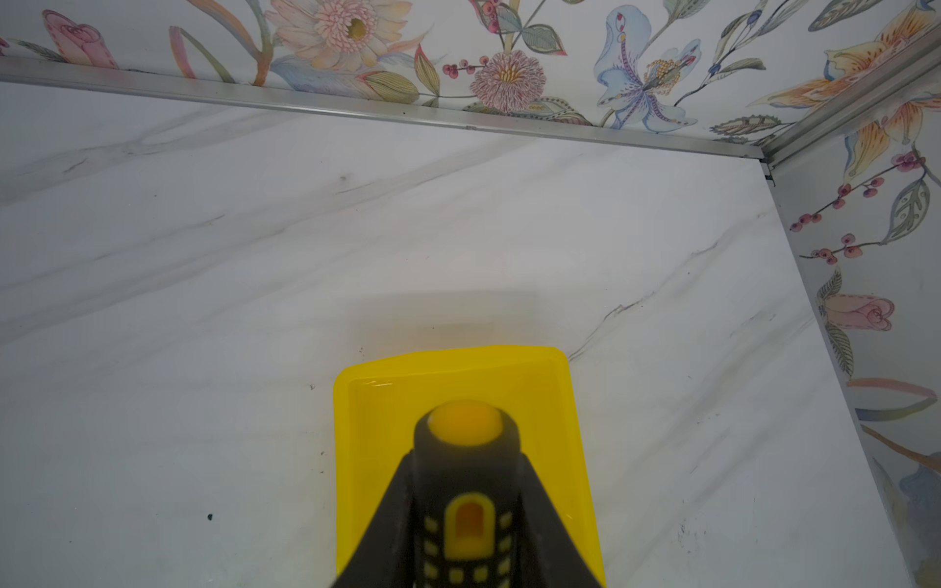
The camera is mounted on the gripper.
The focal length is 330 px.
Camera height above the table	32.6 centimeters
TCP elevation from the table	22.3 centimeters
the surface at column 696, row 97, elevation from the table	4.6 centimeters
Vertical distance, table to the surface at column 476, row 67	4.1 centimeters
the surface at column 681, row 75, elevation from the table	7.1 centimeters
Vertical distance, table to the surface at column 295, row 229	0.0 centimeters
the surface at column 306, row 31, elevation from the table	5.3 centimeters
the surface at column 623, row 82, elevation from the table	5.1 centimeters
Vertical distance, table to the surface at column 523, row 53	6.6 centimeters
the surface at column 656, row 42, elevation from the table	10.1 centimeters
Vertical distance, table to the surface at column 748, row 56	10.4 centimeters
